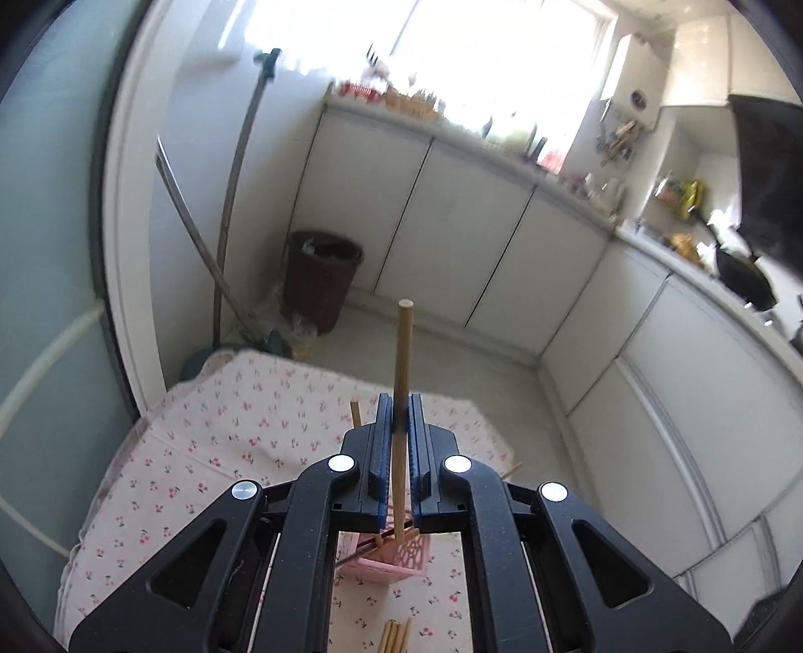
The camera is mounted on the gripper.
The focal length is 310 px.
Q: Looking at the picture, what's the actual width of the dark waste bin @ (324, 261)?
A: ~21.2cm
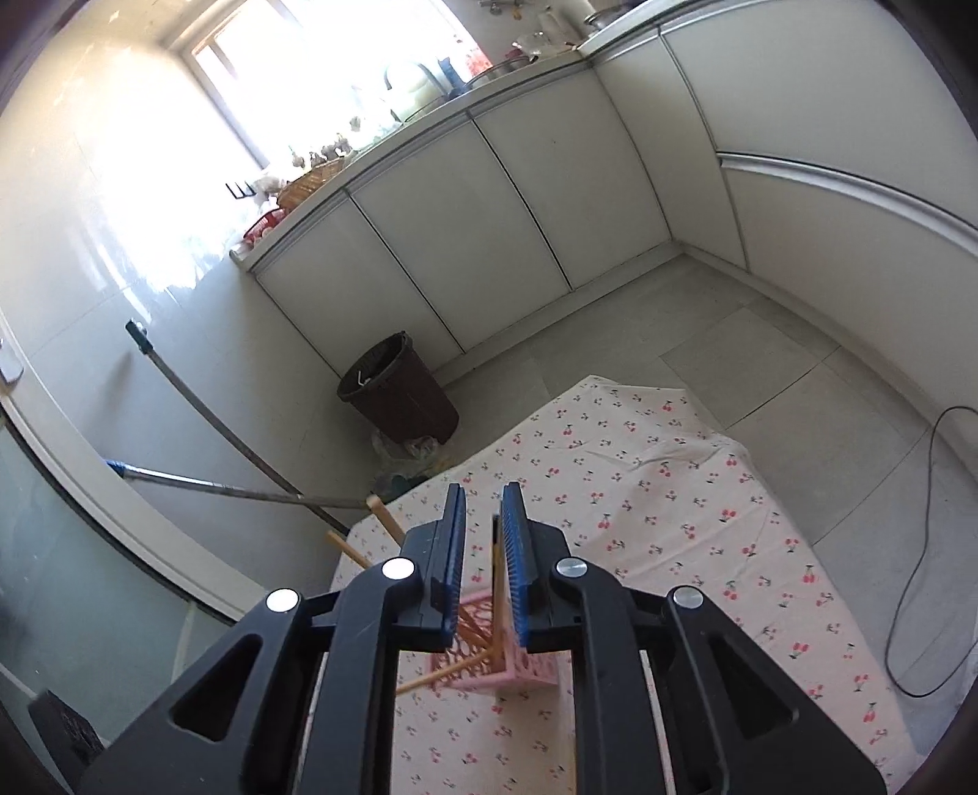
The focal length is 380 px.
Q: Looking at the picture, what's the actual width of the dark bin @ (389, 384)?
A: ~21.5cm
